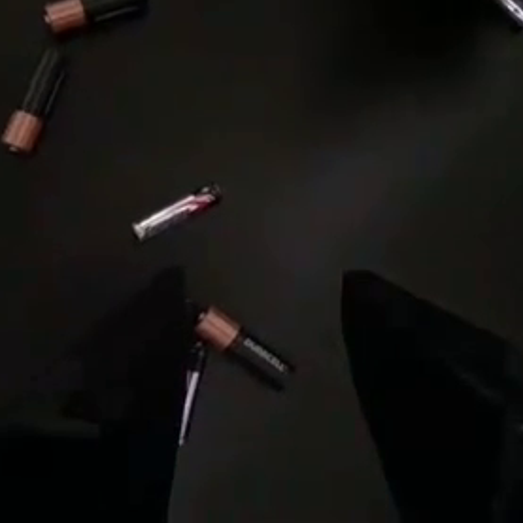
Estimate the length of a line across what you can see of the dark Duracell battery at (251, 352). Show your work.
Real span ≈ 4.8 cm
Edge pixels: (198, 317), (287, 376)
Span in the image = √((287 − 198)² + (376 − 317)²) = 107 px
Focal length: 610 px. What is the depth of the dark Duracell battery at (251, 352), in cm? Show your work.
Depth = focal length × real span ÷ span in the image = 610 × 4.8 ÷ 107 = 27.4 cm
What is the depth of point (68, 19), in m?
0.286
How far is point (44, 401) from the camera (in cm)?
6.3
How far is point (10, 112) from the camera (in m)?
0.286
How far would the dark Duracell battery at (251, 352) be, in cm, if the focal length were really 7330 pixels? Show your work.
Depth = focal length × real span ÷ span in the image = 7330 × 4.8 ÷ 107 = 328.8 cm
